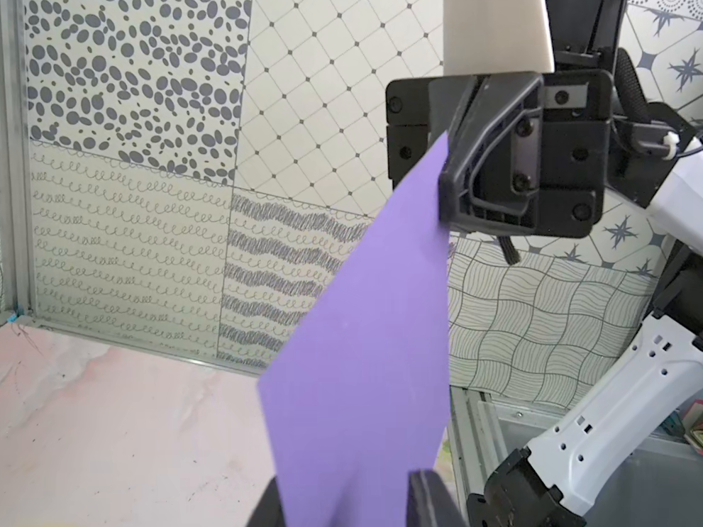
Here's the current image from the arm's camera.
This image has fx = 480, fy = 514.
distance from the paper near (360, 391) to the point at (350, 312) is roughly 1.7 centimetres
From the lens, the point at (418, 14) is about 61.4 centimetres away.
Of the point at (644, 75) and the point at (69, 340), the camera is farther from the point at (69, 340).
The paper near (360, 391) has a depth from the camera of 10.3 centimetres.
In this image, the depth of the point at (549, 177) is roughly 21.6 centimetres.
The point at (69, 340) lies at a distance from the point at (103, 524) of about 32.8 centimetres.
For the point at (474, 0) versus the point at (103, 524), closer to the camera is the point at (474, 0).
